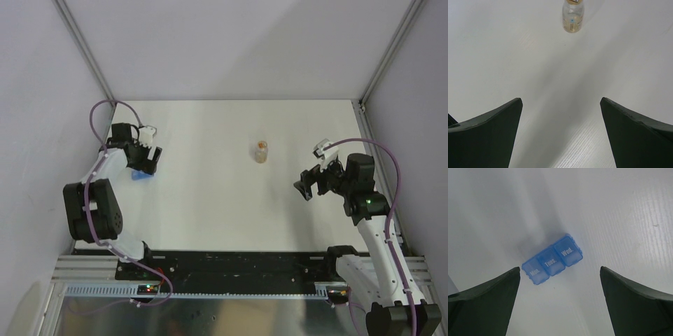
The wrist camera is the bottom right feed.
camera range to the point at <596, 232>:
0.194 m
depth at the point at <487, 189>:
0.189 m
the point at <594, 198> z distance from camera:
0.179 m
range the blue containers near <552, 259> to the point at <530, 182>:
0.108 m
